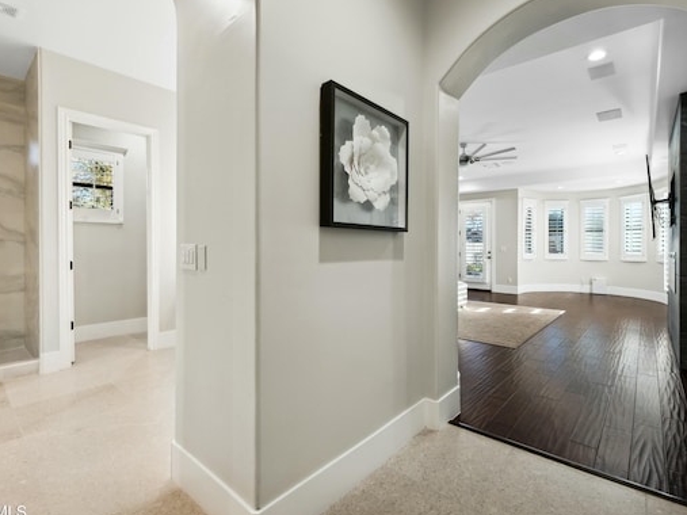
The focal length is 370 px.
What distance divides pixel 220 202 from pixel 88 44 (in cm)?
290

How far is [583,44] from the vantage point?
2762 millimetres

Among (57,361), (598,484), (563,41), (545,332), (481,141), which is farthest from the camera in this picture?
(481,141)

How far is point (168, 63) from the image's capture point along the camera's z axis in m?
3.56

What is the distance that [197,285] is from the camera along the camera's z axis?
5.38 ft

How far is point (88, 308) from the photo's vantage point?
4568 millimetres

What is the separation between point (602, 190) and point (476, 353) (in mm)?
7251

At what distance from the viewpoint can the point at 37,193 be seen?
341 cm

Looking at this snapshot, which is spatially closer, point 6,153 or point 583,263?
point 6,153

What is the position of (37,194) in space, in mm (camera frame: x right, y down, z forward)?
(-2707, -566, 3411)

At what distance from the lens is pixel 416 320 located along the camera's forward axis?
218 cm

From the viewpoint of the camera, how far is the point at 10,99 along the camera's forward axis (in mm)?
3723

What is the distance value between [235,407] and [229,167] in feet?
3.04

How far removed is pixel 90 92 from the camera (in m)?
3.59

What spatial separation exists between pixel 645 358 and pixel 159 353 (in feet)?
16.2

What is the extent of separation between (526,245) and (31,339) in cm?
950

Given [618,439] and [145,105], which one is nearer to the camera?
[618,439]

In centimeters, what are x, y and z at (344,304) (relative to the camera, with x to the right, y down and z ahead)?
(1, 21, 170)

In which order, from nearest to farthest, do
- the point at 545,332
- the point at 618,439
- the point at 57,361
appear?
the point at 618,439
the point at 57,361
the point at 545,332

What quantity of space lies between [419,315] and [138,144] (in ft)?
14.9

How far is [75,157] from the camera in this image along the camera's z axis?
14.7ft

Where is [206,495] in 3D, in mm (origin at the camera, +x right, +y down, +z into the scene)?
(-567, 992, 1600)

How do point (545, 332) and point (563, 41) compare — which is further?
point (545, 332)
